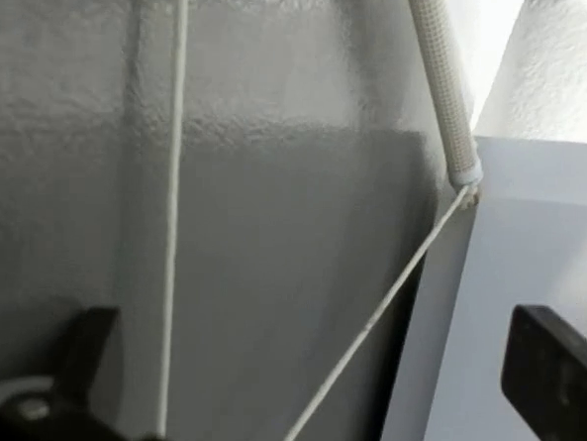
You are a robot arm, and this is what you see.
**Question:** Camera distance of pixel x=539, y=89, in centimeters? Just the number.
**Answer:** 75

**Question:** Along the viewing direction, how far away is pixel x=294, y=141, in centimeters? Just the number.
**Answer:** 22

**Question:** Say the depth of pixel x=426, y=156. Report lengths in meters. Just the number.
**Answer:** 0.36

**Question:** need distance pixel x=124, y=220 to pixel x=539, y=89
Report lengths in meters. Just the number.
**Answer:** 0.66

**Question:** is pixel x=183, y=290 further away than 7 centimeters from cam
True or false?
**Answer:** true

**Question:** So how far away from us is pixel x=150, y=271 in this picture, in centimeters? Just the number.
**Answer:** 16

